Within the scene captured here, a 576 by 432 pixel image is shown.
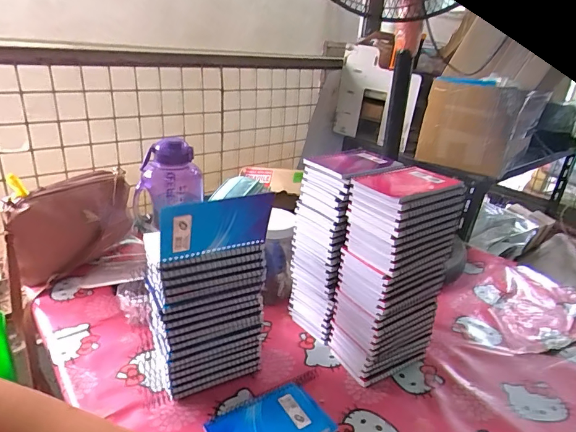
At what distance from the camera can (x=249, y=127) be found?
1.130m

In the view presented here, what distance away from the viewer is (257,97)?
1.111 meters

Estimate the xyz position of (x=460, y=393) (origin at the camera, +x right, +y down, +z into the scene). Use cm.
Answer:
(24.8, 25.5, 57.2)

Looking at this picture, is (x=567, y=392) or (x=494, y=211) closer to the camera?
(x=567, y=392)

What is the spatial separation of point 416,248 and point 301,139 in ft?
2.692

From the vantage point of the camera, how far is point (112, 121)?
0.864 meters

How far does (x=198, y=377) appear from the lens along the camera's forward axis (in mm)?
532

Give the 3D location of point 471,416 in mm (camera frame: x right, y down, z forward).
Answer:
(246, 271, 535)

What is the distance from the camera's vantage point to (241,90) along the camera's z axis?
105.7 cm

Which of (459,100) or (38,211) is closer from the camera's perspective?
(38,211)

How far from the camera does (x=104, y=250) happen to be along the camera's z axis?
82.1 centimetres

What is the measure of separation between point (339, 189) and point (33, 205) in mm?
539

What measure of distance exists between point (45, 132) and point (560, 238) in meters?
1.783

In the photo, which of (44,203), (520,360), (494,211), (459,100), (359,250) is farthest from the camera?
(494,211)

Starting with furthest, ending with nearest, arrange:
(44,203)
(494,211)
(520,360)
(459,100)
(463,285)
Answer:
(494,211)
(459,100)
(463,285)
(44,203)
(520,360)

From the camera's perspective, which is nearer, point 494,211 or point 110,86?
point 110,86

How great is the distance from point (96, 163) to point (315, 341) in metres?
0.605

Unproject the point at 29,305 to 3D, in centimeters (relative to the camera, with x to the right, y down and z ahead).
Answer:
(-45.0, 15.6, 69.2)

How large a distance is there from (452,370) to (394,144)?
64.9cm

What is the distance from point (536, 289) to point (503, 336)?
0.666 ft

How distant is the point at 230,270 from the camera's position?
1.627 ft

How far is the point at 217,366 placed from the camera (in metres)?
0.542

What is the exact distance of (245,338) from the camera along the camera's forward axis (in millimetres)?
550
